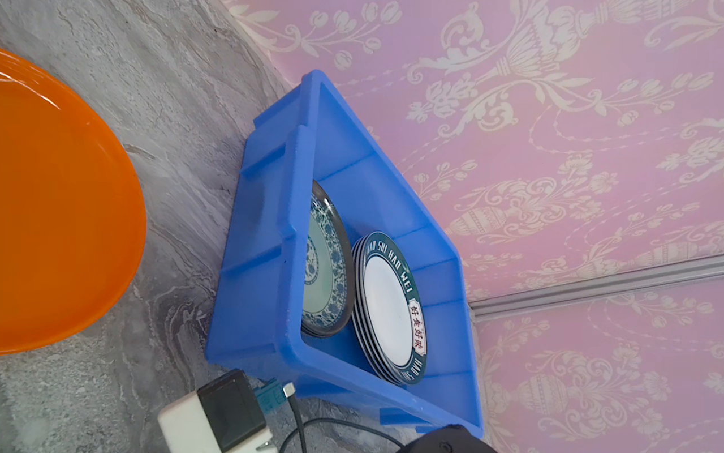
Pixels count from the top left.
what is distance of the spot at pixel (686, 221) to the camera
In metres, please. 0.736m.
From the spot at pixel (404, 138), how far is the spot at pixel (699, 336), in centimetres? 69.0cm.
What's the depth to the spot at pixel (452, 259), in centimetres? 58.1cm.
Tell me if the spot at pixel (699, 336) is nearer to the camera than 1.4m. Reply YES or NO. YES.
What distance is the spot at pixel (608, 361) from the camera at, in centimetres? 82.8cm.
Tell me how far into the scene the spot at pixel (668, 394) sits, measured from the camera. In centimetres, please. 75.6cm.
